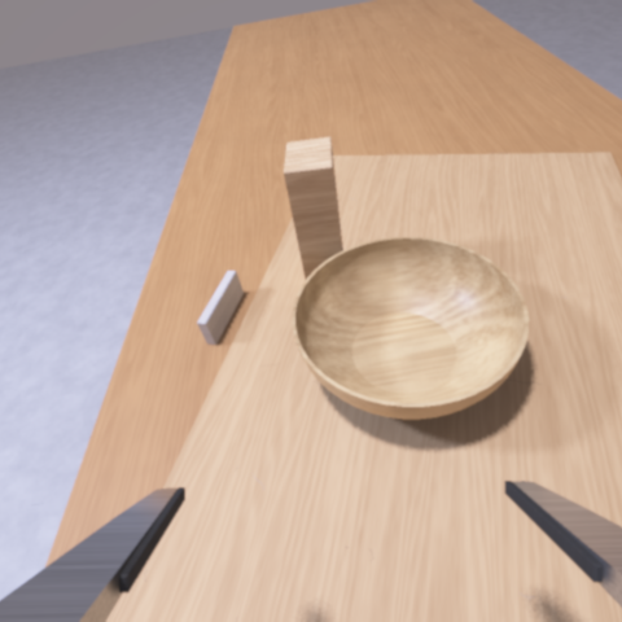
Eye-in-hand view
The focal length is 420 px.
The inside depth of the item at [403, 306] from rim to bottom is 4 centimetres.
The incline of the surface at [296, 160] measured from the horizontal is 0°.
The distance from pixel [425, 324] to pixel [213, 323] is 16 centimetres.
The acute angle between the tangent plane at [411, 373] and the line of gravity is 90°.
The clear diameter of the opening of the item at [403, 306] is 14 centimetres.
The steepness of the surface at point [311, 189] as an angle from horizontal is 90°.
